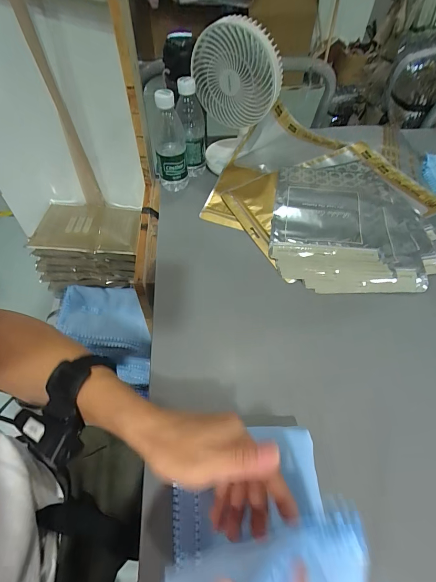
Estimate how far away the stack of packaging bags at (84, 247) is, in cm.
70.5
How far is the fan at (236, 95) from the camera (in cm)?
59.5
